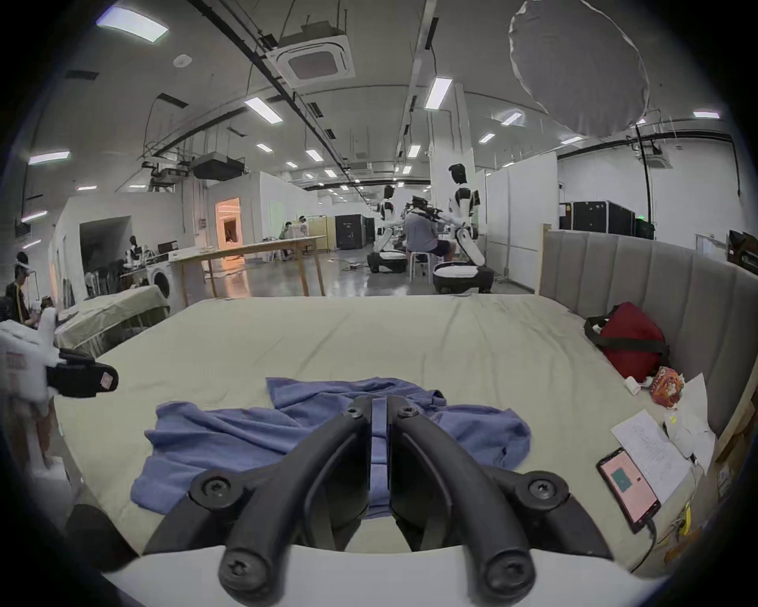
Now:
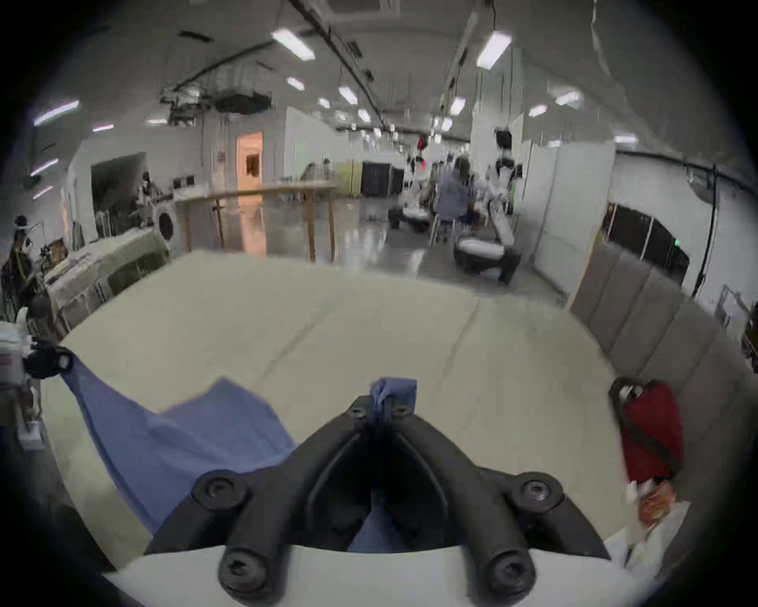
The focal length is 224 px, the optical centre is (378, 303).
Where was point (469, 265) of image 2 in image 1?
[449, 289]
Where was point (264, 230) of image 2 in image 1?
[249, 292]
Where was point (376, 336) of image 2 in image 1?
[385, 331]
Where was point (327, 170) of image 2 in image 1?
[303, 228]
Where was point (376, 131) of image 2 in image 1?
[342, 186]
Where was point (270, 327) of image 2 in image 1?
[299, 337]
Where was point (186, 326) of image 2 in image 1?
[221, 347]
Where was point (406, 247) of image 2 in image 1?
[388, 287]
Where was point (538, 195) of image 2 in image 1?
[499, 215]
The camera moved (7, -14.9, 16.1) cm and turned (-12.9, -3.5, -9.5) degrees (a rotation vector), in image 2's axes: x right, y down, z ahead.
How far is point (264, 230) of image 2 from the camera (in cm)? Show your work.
Same point in image 1: (249, 292)
Lens distortion: too large to triangulate
Estimated depth ≈ 336.3 cm
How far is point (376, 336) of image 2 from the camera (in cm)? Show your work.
Same point in image 1: (385, 331)
Lens distortion: small
Without the rotation = (385, 331) rotated by (12.9, 3.5, 9.5) degrees = (398, 282)
Parallax in y = 282 - 336 = -54 px
Pixels from centre = 282 - 303 = -21 px
Depth = (focal length × move down - pixels from centre × move ahead) / parallax = (224 × (-14.9) - (-21) × 16.1) / (-54) = (-3337.6 - (-338.1)) / (-54) = -2999.5 / (-54) = 55.5 cm
